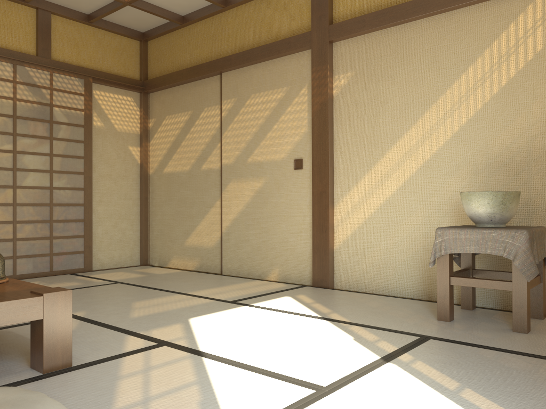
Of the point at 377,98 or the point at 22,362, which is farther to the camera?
the point at 377,98

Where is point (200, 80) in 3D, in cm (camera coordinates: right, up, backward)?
(-85, 145, -551)

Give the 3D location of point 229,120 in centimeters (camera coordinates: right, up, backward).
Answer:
(-48, 92, -517)

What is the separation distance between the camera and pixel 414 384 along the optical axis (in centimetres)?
192

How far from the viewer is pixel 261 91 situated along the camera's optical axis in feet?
16.0

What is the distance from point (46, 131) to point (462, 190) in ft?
13.9

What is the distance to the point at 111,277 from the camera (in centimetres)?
498

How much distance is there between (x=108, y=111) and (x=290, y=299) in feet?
11.5

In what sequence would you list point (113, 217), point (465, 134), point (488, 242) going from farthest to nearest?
point (113, 217) → point (465, 134) → point (488, 242)

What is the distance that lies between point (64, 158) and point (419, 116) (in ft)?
12.4

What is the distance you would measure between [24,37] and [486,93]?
4.60 metres

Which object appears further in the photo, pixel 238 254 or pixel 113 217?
pixel 113 217

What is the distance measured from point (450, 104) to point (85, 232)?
4092mm

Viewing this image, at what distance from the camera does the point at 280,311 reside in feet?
10.7

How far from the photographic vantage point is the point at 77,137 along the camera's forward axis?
5363mm

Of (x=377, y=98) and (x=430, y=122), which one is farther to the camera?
(x=377, y=98)

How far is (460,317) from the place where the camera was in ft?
10.2

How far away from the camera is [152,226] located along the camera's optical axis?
240 inches

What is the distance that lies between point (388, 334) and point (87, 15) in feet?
16.3

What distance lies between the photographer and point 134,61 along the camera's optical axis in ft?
19.9

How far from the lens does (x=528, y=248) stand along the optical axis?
267 cm

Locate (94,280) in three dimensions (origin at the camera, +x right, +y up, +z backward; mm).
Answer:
(-1781, -764, -4723)

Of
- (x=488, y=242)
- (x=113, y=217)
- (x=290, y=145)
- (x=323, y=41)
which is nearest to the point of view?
(x=488, y=242)
